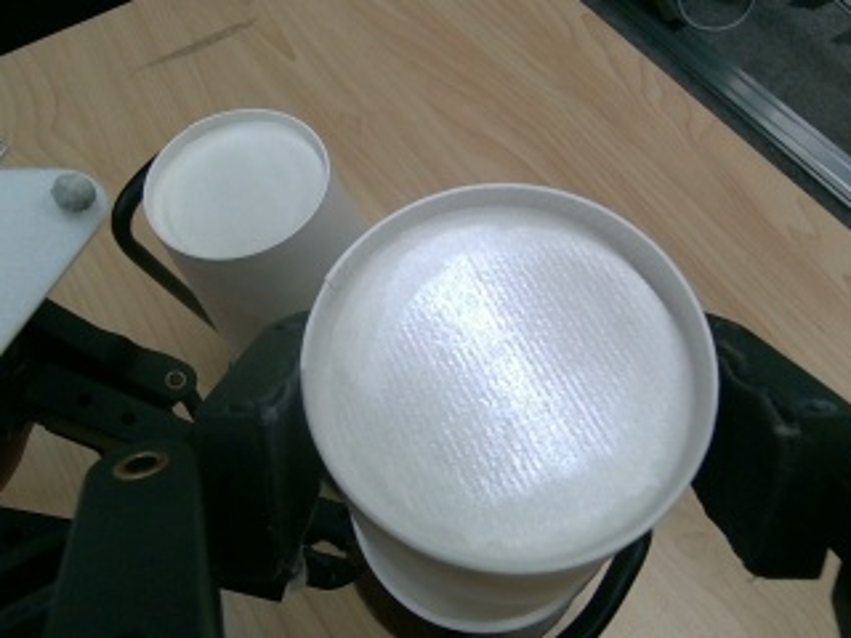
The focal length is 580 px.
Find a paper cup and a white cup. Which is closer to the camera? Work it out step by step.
Paper cup: at (509, 354), depth ~ 7.5 cm
White cup: at (253, 219), depth ~ 16.4 cm
Comparison: 7.5 < 16.4
Closer to the camera: paper cup
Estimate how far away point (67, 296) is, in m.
0.322
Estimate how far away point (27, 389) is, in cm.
12.6
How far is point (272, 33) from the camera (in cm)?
40.7
